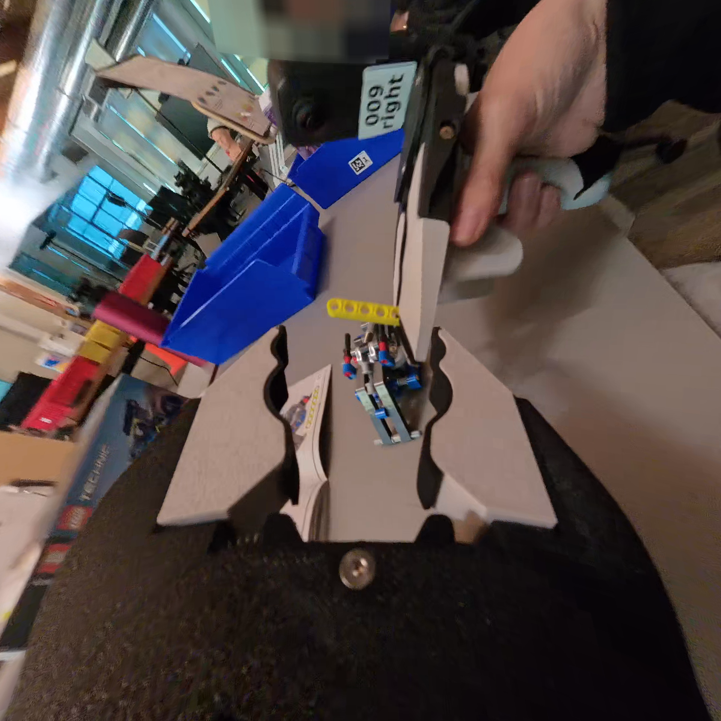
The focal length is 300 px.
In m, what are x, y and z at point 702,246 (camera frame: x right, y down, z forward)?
(0.916, -0.307, 0.811)

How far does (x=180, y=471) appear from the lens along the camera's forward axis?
70 mm

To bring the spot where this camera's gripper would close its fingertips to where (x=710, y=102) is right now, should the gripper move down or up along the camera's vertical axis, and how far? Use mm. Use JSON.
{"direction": "up", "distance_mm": 121}

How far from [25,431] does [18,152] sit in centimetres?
609.5

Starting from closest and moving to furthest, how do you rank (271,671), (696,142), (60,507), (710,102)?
(271,671), (710,102), (60,507), (696,142)

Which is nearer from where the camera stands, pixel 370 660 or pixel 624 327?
pixel 370 660

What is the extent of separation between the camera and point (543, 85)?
13.7 cm

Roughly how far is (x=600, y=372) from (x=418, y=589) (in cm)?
18.8

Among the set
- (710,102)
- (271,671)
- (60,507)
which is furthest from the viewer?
(60,507)

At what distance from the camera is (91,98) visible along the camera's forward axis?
4.89m

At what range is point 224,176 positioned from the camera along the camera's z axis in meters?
3.17

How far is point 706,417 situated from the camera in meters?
0.14

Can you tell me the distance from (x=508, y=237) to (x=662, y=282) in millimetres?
108

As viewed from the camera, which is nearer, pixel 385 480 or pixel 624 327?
pixel 624 327

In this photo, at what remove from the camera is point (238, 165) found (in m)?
2.94

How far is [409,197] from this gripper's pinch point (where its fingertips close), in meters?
0.08

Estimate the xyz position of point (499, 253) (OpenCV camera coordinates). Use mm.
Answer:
(70, -53, 151)

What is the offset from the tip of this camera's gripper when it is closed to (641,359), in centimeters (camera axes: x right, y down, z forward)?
(15.7, 1.4, 1.6)

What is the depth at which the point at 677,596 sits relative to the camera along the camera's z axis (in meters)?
0.12

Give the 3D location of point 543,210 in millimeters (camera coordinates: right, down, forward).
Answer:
(101, -83, 167)

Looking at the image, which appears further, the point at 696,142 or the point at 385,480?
the point at 696,142

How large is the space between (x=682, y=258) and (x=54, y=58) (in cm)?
707.2

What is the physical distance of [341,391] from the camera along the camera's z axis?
0.32 m

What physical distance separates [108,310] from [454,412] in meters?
0.65

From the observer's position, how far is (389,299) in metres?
0.34

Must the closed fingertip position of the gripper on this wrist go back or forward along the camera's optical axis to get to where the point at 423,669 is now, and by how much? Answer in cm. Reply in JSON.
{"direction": "back", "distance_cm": 11.3}

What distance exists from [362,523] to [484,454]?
189 millimetres
